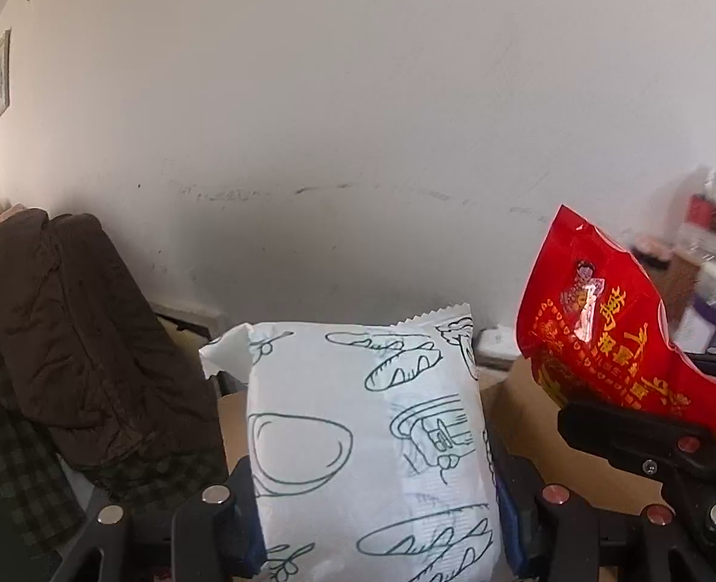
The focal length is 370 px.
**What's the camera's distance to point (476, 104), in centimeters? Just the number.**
39.6

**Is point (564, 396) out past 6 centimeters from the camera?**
Yes.

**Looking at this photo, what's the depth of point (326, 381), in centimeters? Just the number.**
8.1

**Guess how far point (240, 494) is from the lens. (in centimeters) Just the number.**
7.2

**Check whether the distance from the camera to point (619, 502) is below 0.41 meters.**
Yes.

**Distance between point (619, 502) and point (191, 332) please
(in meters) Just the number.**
0.843

